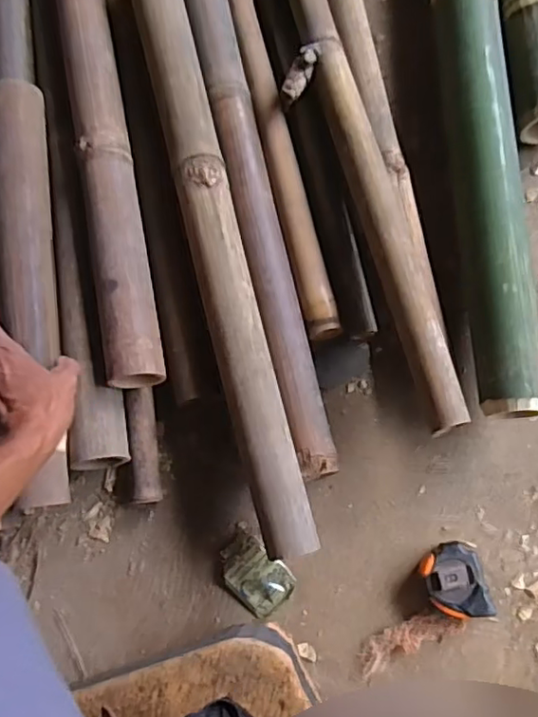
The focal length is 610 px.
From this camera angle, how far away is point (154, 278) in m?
0.592

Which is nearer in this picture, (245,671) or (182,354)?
(245,671)

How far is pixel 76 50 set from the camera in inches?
23.67

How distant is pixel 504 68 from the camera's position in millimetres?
606

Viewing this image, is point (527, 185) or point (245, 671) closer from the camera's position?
point (245, 671)

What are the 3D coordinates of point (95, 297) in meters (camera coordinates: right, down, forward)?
(-0.160, -0.055, 0.572)

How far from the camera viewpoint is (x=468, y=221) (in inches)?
23.11

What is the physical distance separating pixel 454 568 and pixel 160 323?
0.353m

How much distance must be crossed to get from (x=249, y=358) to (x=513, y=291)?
9.48 inches

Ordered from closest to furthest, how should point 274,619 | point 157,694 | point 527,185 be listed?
point 157,694 < point 274,619 < point 527,185

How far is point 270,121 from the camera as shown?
0.635m

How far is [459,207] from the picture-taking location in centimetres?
59.7

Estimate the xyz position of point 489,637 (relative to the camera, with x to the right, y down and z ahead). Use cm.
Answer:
(20.6, 26.2, 54.5)

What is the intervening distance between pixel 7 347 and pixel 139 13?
0.350 metres

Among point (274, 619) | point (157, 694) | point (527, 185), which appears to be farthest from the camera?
point (527, 185)

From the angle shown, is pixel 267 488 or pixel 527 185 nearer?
pixel 267 488

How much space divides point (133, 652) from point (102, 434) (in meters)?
0.219

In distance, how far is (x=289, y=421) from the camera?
55.9 centimetres

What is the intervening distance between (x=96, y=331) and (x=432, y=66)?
0.428m

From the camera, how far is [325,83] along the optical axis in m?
0.609

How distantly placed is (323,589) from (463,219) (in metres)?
0.382

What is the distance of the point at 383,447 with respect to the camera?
0.598m

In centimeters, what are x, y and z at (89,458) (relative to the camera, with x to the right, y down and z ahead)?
(-16.0, 9.0, 54.1)
